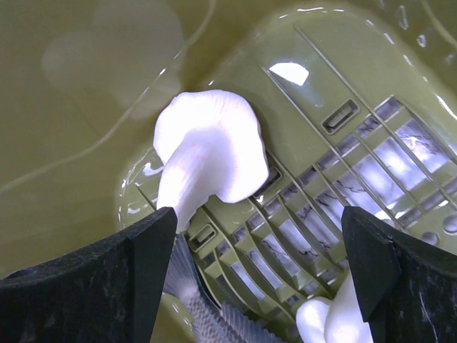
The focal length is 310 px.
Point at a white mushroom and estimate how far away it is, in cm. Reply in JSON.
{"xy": [209, 148], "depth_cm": 18.5}
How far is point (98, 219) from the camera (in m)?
0.225
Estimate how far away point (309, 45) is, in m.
0.189
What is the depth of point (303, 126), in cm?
19.6
